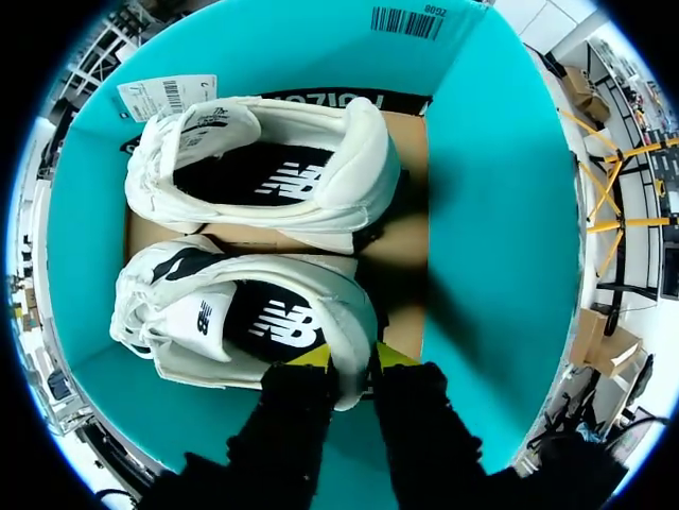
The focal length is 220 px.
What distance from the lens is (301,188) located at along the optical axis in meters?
0.148

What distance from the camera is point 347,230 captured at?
0.434 feet

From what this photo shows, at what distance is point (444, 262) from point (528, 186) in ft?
0.323

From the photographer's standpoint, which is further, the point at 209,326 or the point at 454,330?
the point at 454,330

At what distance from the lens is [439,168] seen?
0.160m

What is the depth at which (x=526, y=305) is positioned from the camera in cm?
6.9

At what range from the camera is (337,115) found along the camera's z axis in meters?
0.101

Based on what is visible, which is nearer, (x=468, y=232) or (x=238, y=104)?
(x=238, y=104)

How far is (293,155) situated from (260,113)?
4.6 cm

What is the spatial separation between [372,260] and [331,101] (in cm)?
15.5

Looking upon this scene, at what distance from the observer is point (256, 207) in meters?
0.104

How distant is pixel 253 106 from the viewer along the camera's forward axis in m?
0.096

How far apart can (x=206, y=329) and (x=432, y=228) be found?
189 mm

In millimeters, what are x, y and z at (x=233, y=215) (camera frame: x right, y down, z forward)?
(-63, -24, 101)

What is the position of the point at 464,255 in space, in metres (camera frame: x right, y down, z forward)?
(0.068, -0.004, 0.127)

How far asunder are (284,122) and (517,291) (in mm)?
159

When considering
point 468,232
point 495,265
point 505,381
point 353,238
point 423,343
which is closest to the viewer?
point 505,381

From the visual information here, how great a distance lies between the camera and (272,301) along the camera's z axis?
149 millimetres

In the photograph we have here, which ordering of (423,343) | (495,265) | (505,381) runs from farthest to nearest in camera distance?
1. (423,343)
2. (495,265)
3. (505,381)

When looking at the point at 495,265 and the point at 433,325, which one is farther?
the point at 433,325

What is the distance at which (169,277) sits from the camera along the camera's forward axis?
0.111 metres

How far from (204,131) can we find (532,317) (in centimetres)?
19.4

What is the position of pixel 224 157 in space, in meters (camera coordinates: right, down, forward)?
(-0.106, -0.084, 0.144)
